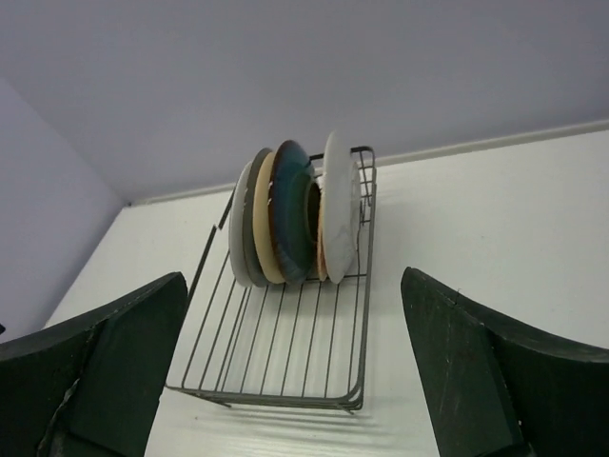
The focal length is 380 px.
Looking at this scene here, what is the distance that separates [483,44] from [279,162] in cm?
38.9

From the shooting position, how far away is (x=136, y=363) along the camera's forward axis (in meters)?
0.107

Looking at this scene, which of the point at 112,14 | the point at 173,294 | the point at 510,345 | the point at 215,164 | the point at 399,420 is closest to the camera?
the point at 510,345

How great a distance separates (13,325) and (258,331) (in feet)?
1.806

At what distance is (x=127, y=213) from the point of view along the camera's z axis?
3.045ft

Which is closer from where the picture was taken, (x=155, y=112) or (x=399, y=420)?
(x=399, y=420)

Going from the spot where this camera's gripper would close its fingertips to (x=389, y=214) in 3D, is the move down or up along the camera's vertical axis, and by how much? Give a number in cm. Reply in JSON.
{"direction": "up", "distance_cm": 4.7}

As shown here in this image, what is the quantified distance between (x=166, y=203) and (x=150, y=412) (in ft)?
2.769

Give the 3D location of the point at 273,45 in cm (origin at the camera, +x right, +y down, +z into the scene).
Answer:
(-5.6, -31.9, 64.2)

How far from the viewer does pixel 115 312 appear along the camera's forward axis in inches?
3.92

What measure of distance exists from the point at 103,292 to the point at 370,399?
580mm

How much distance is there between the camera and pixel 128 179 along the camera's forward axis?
98.4 centimetres

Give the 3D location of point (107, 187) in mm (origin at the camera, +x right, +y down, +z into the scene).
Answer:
(-520, -115, 975)

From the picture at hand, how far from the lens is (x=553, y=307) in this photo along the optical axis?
1.466 ft

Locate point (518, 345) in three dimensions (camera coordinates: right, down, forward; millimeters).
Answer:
(42, 23, 74)

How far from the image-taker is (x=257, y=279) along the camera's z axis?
19.90 inches

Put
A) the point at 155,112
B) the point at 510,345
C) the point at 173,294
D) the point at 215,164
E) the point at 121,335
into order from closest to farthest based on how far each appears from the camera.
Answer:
the point at 510,345 < the point at 121,335 < the point at 173,294 < the point at 155,112 < the point at 215,164

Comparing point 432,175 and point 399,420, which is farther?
point 432,175

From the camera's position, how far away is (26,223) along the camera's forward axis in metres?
0.785

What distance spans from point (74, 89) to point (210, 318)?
58.5 centimetres

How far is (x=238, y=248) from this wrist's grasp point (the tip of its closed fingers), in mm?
335

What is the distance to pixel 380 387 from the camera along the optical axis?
0.452m

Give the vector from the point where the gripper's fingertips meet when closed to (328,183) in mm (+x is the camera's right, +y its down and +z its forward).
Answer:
(30, -72, 266)

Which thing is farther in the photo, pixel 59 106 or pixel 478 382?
pixel 59 106

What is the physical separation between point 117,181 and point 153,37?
17.66 inches

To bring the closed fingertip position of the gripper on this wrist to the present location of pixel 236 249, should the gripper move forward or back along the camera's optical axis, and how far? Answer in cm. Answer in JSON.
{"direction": "forward", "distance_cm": 32.6}

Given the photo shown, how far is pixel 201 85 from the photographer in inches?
28.71
